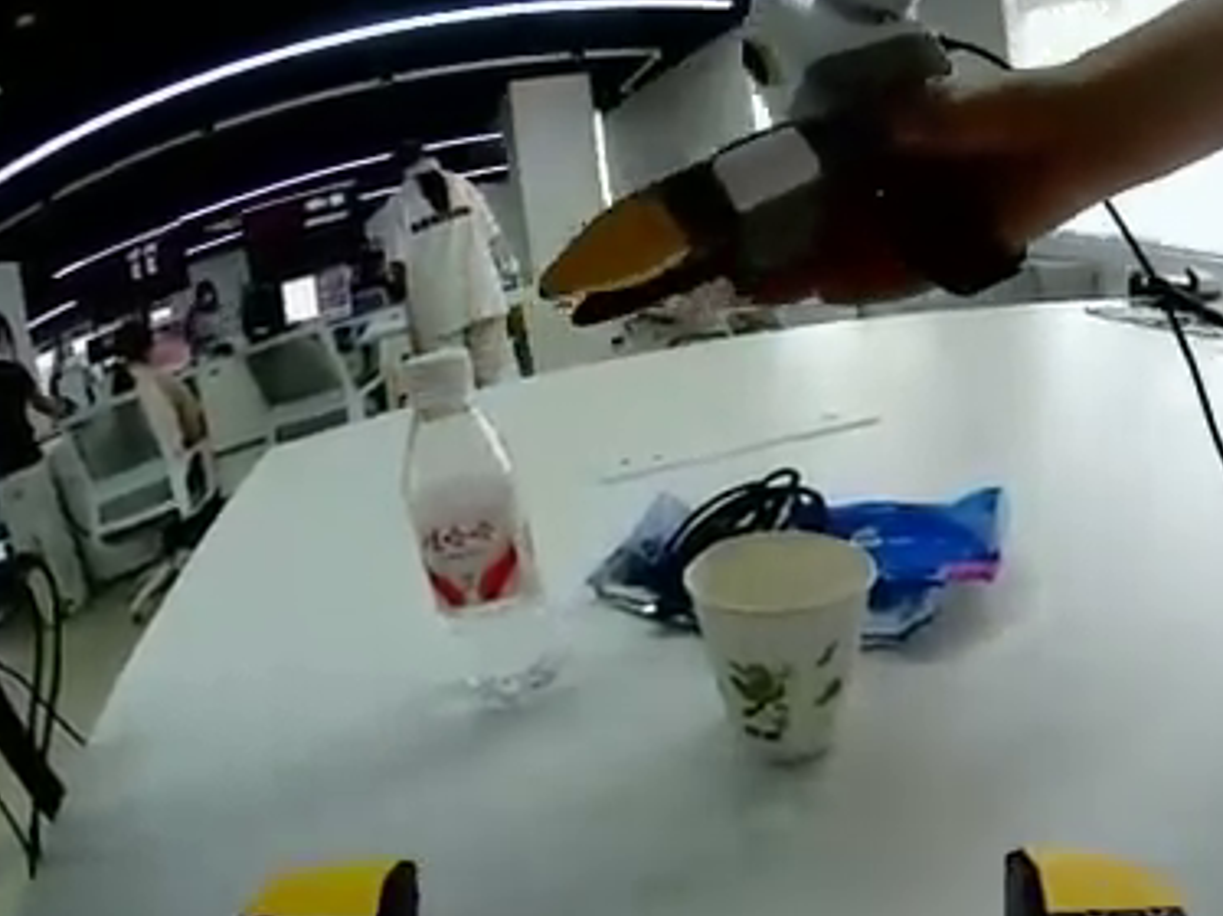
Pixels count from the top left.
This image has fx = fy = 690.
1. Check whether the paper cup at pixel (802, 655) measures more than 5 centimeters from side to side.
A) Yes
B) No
A) Yes
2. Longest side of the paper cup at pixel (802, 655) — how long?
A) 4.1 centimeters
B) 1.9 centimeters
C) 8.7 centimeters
C) 8.7 centimeters
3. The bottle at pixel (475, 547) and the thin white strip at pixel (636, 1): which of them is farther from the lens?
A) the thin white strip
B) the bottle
A) the thin white strip
